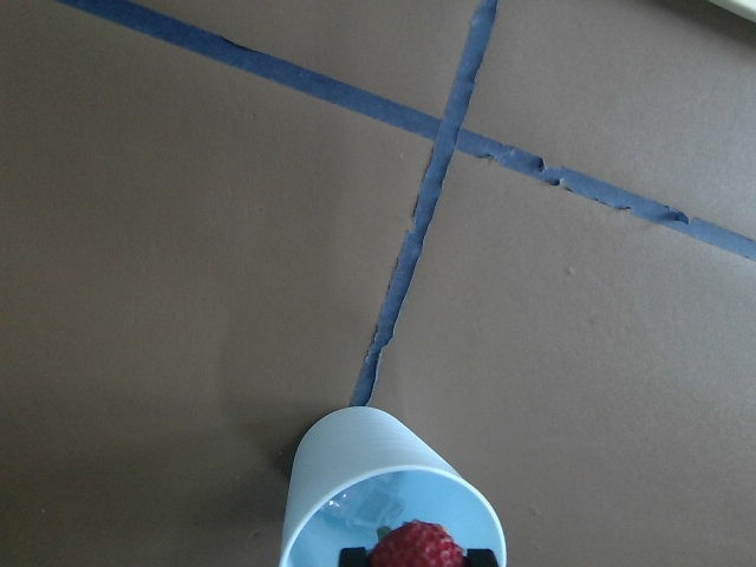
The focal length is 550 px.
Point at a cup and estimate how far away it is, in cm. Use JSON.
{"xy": [360, 455], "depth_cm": 19.0}
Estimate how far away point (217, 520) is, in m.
0.252
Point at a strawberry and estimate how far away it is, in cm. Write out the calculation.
Location: (418, 543)
Endpoints: (378, 543), (455, 543)
Size in pixels = 455 - 378 = 77 px
True size ≈ 2.1 cm
Depth = focal length · true size / size in pixels = 550 · 2.1 / 77 = 15.0 cm
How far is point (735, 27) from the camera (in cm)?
26.7
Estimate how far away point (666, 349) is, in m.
0.285
